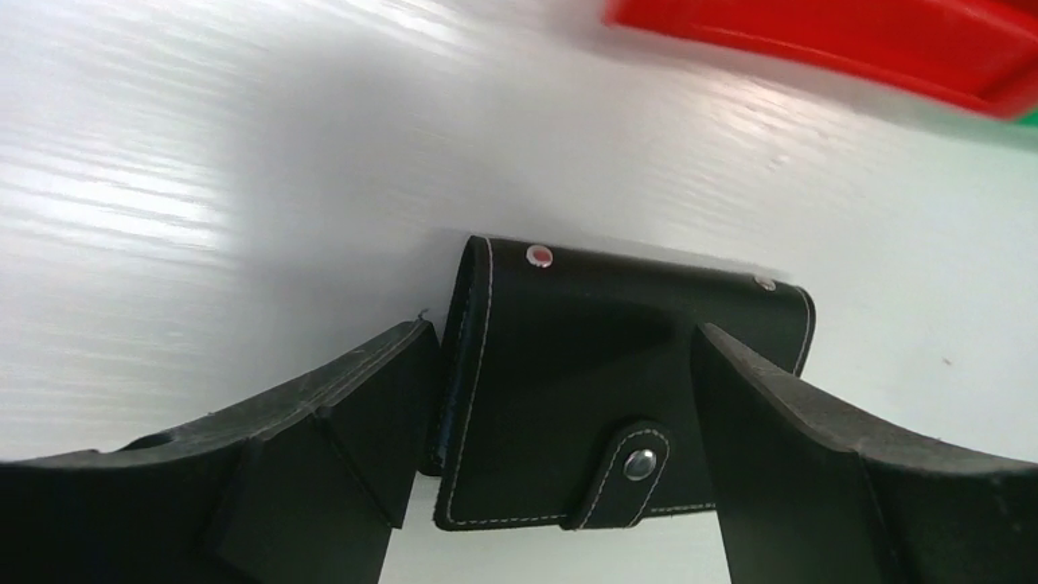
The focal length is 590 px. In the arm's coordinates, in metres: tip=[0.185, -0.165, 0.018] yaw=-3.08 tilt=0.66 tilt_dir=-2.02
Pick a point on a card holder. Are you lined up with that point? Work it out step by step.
Card holder: at (605, 384)
Where the gripper would land if it went straight down: (559, 332)
Offset right in the image ≈ 0.010 m
Offset up in the image ≈ -0.013 m
Image right, in the arm's axes = (cos(yaw), sin(yaw)) = (cos(-3.08), sin(-3.08)) = (-0.998, -0.062)
Image up, in the arm's axes = (-sin(yaw), cos(yaw)) = (0.062, -0.998)
Move = offset right × image right + offset up × image up = 0.010 × (-0.998, -0.062) + (-0.013) × (0.062, -0.998) = (-0.011, 0.012) m
Goal = tip + move = (0.185, -0.165) + (-0.011, 0.012) = (0.174, -0.153) m
Length of the move = √((-0.011)² + 0.012²) = 0.016 m
Lined up (within 0.02 m)? 0.016 < 0.02, so yes
